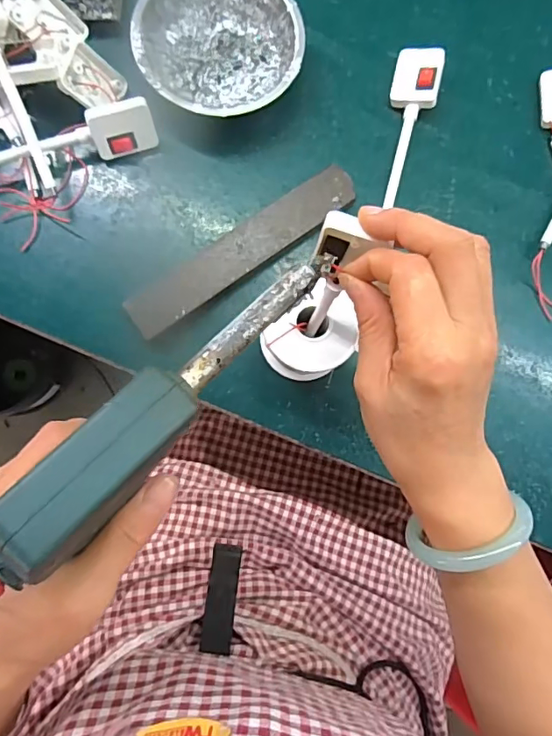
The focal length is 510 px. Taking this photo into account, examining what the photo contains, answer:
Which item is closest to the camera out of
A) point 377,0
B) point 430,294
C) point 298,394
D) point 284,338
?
point 430,294

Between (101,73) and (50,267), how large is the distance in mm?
156

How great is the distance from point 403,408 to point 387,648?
1.112 feet

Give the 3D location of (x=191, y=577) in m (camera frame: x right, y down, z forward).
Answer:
(-0.077, 0.191, 0.475)

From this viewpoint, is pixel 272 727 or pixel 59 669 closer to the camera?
pixel 272 727

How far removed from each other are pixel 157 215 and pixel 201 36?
158 millimetres

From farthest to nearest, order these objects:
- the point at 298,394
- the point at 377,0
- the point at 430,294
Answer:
the point at 377,0 > the point at 298,394 > the point at 430,294

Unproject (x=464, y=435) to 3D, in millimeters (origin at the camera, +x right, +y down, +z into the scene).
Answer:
(91, 32, 247)

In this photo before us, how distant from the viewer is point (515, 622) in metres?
0.279

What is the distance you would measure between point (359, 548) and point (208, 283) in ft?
0.952

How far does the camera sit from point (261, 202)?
0.411 m

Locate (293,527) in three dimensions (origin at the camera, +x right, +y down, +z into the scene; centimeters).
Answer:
(1.6, 15.0, 48.7)

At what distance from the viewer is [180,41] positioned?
0.414m

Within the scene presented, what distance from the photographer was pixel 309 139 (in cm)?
42.1

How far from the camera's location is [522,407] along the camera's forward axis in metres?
0.405

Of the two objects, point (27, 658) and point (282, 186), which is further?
point (282, 186)

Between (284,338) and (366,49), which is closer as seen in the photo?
(284,338)

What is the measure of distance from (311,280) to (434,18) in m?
0.353

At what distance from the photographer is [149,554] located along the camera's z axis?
1.554ft

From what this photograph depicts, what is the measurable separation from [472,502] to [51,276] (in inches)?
13.23

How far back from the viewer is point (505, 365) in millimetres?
409

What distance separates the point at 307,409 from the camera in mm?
396

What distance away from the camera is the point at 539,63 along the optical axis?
1.437ft
